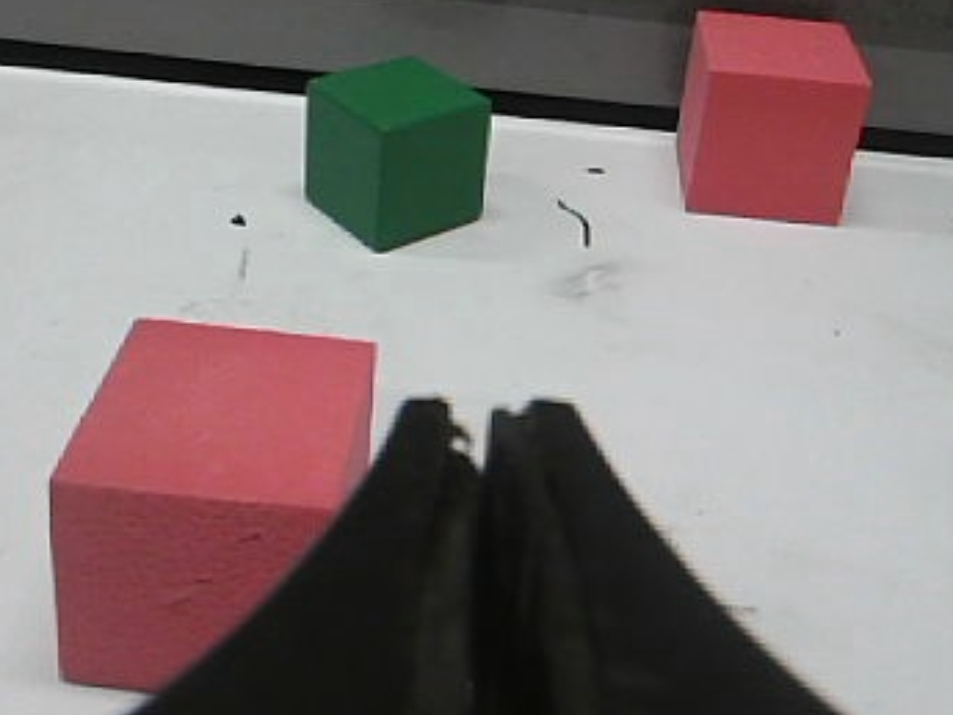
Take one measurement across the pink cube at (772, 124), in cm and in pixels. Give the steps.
Real size ≈ 7.8 cm
Endpoints: (763, 215), (783, 20)
Size in the image = √((783 - 763)² + (215 - 20)²) = 196 px
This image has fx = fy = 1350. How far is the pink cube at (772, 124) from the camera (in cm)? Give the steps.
Depth = focal length × real size / size in the image = 1350 × 7.8 / 196 = 53.7 cm
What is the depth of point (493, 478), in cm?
11.5
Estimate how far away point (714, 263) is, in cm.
49.0
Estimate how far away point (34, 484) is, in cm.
36.0
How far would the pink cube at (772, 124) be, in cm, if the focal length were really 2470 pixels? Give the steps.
Depth = focal length × real size / size in the image = 2470 × 7.8 / 196 = 98.3 cm
